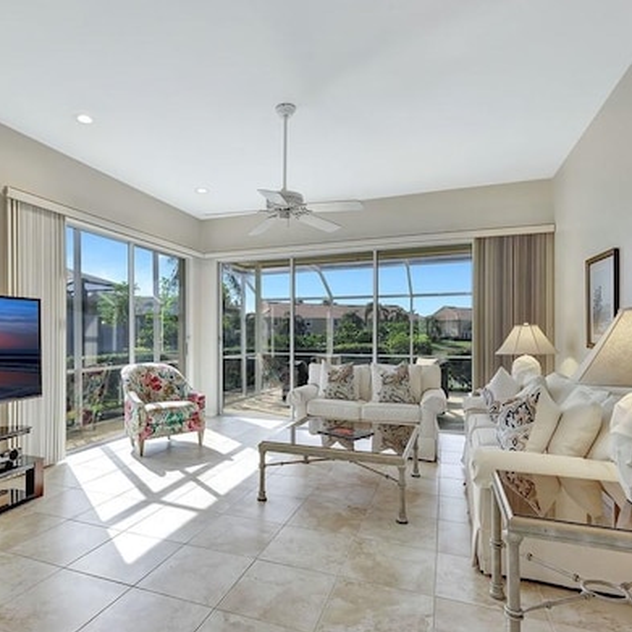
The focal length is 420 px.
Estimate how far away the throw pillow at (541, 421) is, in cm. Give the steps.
Opposite edges: (546, 389), (530, 452)
Physical span ≈ 36.0 cm
Span in pixels = √((546 - 530)² + (452 - 389)²) = 65 px
Depth = focal length × physical span / span in pixels = 420 × 36.0 / 65 = 232.6 cm
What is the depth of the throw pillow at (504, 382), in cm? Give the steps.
Opposite edges: (494, 374), (514, 396)
Physical span ≈ 25.2 cm
Span in pixels = √((514 - 494)² + (396 - 374)²) = 30 px
Depth = focal length × physical span / span in pixels = 420 × 25.2 / 30 = 352.8 cm
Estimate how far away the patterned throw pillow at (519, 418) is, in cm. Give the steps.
Opposite edges: (522, 390), (508, 450)
Physical span ≈ 36.1 cm
Span in pixels = √((522 - 508)² + (450 - 390)²) = 62 px
Depth = focal length × physical span / span in pixels = 420 × 36.1 / 62 = 244.5 cm
